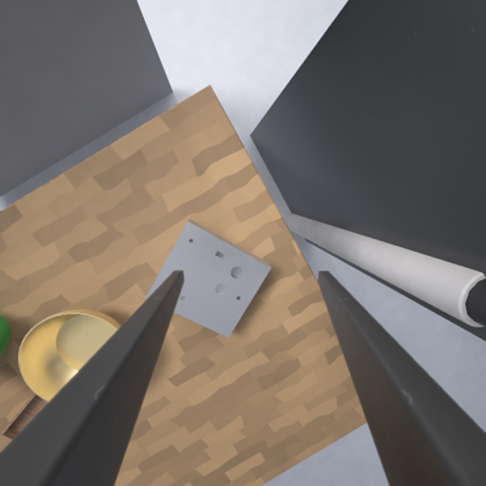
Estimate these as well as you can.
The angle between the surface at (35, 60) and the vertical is 0°.
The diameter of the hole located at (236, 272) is 0.016 m.
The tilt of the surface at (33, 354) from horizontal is 66°.
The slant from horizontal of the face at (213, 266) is 0°.
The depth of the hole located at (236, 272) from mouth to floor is 0.010 m.
